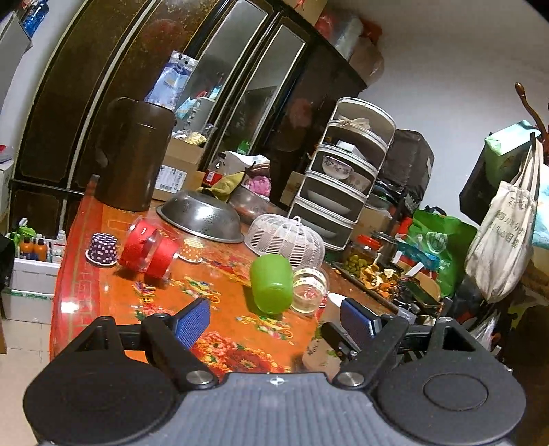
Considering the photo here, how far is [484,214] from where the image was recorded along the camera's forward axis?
81.3 cm

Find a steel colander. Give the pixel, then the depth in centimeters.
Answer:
(202, 216), 60.1 centimeters

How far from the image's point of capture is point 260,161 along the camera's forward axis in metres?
0.868

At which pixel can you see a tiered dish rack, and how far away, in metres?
[343,172], 0.772 metres

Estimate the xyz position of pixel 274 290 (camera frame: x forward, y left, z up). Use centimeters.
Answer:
(35.7, 0.0, -6.7)

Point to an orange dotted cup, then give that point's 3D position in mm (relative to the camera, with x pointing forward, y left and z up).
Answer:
[192,250], at (424, 140, -13)

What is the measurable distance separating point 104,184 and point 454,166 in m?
1.713

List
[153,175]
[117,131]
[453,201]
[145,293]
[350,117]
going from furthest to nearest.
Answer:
[453,201] → [350,117] → [153,175] → [117,131] → [145,293]

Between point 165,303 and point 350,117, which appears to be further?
point 350,117

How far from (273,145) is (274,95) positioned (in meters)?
0.312

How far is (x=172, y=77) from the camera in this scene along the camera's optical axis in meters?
0.912

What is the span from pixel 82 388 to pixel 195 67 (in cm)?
133.2

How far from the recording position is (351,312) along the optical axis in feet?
0.442

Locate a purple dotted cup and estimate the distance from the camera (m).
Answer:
(102, 249), 0.282 m

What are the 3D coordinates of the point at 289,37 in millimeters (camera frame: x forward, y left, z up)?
(1161, -93, 1231)

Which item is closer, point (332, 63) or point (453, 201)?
point (453, 201)

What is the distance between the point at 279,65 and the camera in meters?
1.235

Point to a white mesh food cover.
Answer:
(285, 237)

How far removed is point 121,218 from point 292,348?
1.400ft

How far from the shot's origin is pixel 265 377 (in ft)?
0.202

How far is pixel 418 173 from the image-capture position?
3.818 feet

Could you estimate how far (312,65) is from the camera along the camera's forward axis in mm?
1334

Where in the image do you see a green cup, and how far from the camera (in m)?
(271,285), 0.358 m
